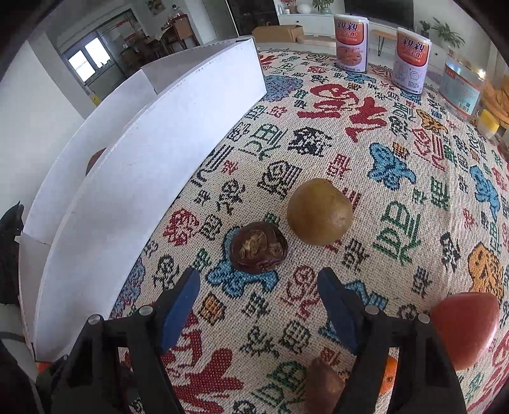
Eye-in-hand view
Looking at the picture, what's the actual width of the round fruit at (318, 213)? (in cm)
~4.6 cm.

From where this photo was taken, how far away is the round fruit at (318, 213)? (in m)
~0.123 m.

